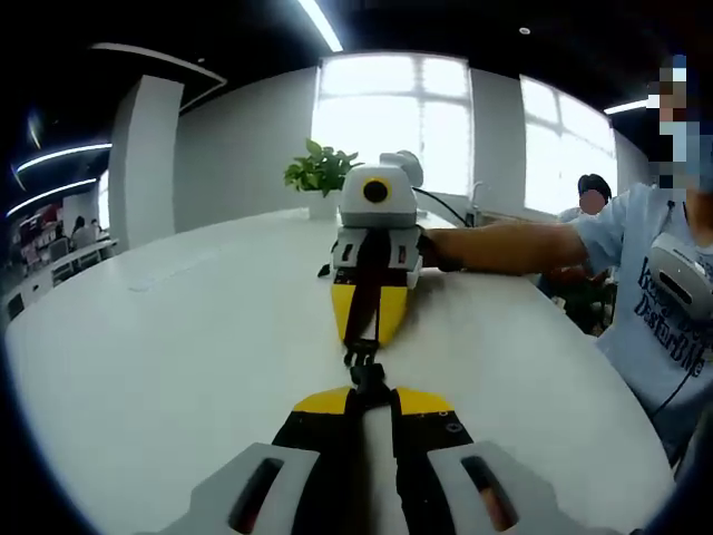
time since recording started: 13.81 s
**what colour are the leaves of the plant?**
the leaves are green.

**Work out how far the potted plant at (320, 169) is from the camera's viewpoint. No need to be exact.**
about 91 cm

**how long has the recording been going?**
it's been going for 13.81 s.

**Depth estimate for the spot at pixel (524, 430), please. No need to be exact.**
about 9 cm

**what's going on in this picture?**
a gripper with yellow and black fingers is facing another similar gripper over a white table in an office, with a person in a light t-shirt reaching in from the right.

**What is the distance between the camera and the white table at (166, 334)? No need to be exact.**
about 16 cm

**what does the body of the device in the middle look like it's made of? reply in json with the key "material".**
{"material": "plastic"}

